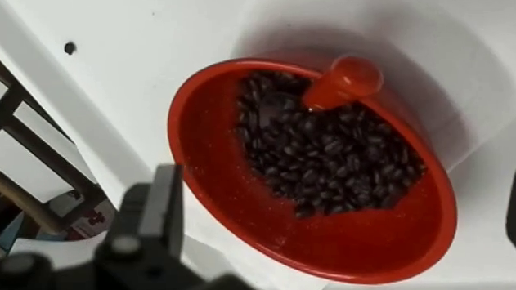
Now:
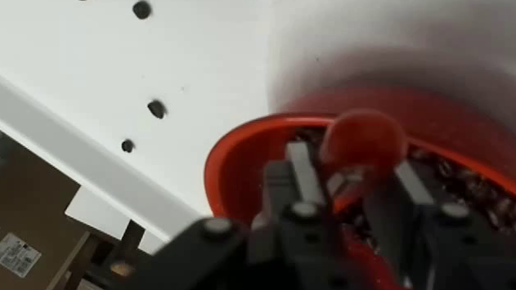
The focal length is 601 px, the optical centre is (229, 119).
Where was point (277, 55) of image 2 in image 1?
[257, 11]
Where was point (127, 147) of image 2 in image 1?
[69, 49]
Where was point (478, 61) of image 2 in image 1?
[409, 60]
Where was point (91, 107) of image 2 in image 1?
[49, 4]
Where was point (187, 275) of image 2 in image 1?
on the gripper
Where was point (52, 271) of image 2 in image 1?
out of view
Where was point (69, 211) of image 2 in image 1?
out of view
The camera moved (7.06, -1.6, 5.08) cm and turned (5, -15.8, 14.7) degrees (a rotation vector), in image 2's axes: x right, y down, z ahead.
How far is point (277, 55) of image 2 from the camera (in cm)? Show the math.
In image 1: (257, 11)
Lens distortion: small
With the camera's turn undone = (257, 11) rotated by (-5, 15.8, -14.7) degrees = (403, 35)
Parallax in x = 403 - 277 = 126 px
Pixels from centre = 403 - 229 = 174 px
Depth = (focal length * move right - pixels from centre * move ahead) / parallax = (601 * 7.06 - 174 * 5.08) / 126 = (4243.06 - 883.92) / 126 = 3359.14 / 126 = 26.7 cm
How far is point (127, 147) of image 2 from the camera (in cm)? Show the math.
In image 1: (69, 49)
Lens distortion: small
With the camera's turn undone = (69, 49) rotated by (-5, 15.8, -14.7) degrees = (232, 123)
Parallax in x = 232 - 127 = 105 px
Pixels from centre = 232 - 229 = 3 px
Depth = (focal length * move right - pixels from centre * move ahead) / parallax = (601 * 7.06 - 3 * 5.08) / 105 = (4243.06 - 15.24) / 105 = 4227.82 / 105 = 40.3 cm
